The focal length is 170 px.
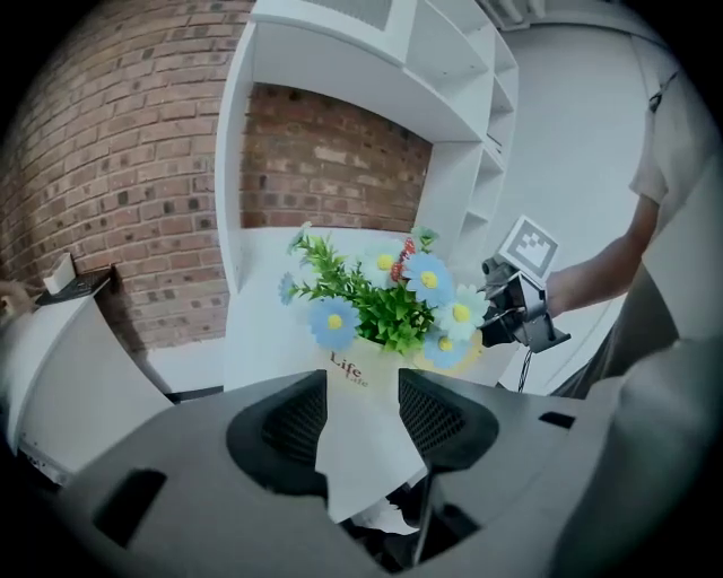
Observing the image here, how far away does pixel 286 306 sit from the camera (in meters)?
0.30

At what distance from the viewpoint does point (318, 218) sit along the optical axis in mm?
601

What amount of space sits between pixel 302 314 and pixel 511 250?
322mm

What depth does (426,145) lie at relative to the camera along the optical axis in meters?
0.65

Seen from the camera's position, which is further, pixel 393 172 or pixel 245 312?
pixel 393 172

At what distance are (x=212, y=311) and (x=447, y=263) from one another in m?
0.97

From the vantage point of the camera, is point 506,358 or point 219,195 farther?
point 506,358

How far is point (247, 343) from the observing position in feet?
0.70

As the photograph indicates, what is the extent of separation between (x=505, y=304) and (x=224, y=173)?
0.43m

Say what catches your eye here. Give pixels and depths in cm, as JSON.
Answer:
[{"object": "white flower pot", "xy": [364, 435], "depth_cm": 15.2}]

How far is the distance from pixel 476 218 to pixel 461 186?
0.894ft

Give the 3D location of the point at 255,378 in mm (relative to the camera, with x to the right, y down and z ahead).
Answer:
(-127, 109, 172)

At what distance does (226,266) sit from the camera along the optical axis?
0.855 feet

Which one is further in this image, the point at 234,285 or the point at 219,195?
the point at 234,285

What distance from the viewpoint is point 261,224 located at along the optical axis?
50.7 cm

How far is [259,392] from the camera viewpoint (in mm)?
71

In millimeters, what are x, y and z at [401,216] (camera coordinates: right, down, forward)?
(196, -358, 797)

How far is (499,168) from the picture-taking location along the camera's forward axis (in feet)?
1.77
